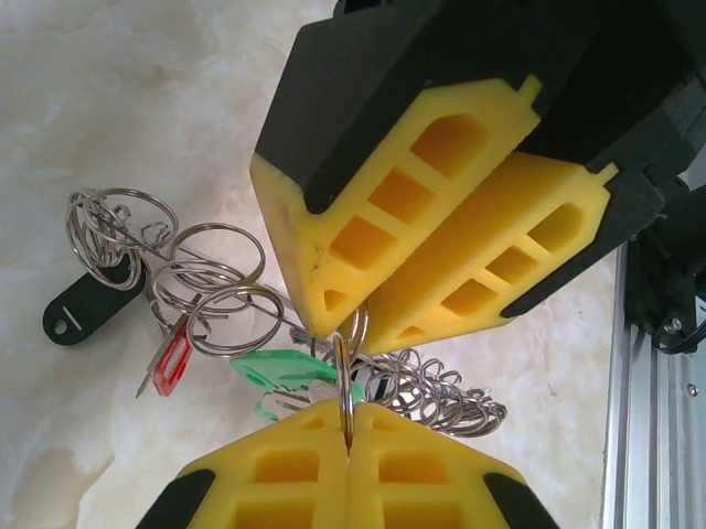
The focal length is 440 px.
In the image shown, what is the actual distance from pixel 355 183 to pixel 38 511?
18.3cm

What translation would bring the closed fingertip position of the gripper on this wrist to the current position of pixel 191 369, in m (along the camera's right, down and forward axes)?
(-0.072, 0.013, 0.106)

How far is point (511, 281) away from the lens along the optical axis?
94 mm

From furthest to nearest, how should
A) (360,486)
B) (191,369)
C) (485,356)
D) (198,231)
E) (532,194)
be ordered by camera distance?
(485,356) > (198,231) > (191,369) > (532,194) > (360,486)

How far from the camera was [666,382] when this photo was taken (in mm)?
332

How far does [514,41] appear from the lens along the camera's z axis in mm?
60

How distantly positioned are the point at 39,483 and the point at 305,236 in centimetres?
16.8

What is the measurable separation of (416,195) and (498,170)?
2.6 centimetres

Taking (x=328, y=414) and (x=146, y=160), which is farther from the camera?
(x=146, y=160)

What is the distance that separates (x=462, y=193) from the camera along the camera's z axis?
0.244 ft

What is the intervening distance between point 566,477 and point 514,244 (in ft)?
0.798

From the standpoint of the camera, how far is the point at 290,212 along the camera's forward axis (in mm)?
71

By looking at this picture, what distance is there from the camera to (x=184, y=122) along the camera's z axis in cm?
24.6

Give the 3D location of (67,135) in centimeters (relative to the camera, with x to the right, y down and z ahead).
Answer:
(-14.0, -6.7, 21.7)

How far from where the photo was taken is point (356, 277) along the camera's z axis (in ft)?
0.269

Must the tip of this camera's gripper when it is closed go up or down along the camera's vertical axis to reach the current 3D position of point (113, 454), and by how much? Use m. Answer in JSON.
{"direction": "down", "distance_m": 0.043}

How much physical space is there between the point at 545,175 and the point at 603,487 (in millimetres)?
277

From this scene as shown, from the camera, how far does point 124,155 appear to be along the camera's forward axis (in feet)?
0.737

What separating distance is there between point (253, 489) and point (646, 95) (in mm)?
88

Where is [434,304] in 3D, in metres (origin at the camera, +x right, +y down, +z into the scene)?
(0.019, 0.008, 0.093)

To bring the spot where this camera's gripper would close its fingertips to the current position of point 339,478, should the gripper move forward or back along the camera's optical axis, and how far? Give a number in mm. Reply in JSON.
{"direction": "back", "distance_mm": 31}

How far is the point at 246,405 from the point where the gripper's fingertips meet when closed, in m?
0.125

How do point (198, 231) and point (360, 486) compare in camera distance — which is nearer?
point (360, 486)

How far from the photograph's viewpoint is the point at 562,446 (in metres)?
0.270

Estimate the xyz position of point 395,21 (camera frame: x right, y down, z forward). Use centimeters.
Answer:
(0.7, -3.5, 6.1)

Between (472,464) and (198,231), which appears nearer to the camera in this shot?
(472,464)

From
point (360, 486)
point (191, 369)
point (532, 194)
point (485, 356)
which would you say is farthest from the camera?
point (485, 356)
